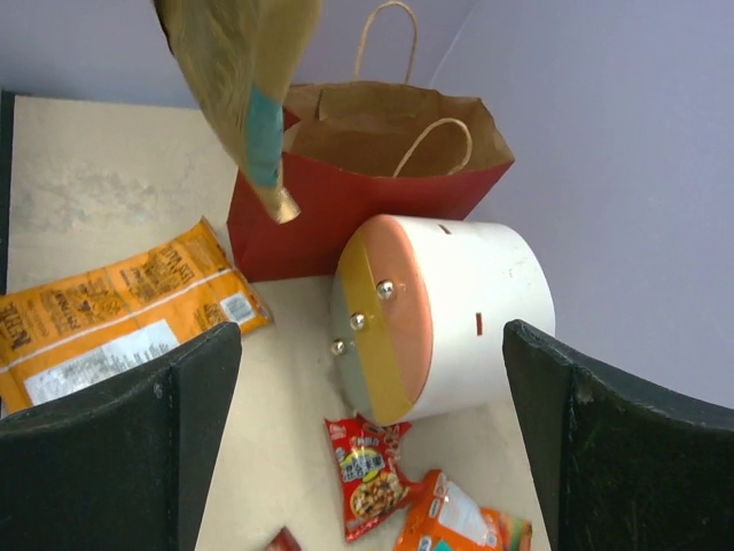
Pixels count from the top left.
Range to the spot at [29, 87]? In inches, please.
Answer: It's 27.3 inches away.
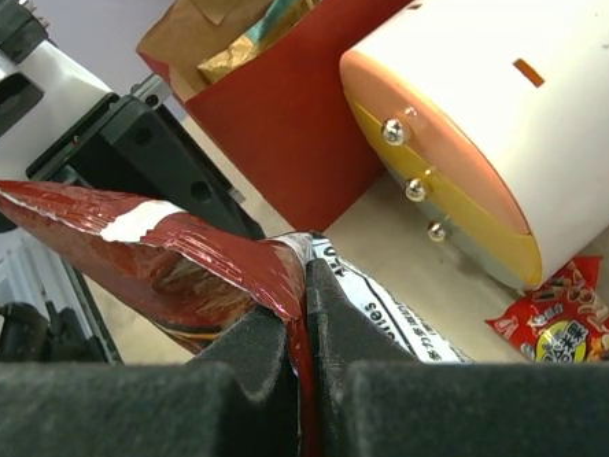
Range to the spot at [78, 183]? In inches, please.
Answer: It's 8.3 inches away.
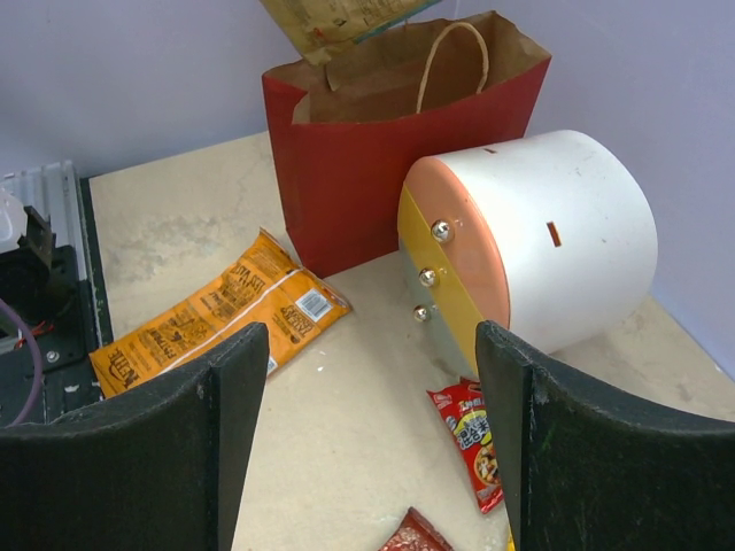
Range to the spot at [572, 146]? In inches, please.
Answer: It's 17.5 inches away.
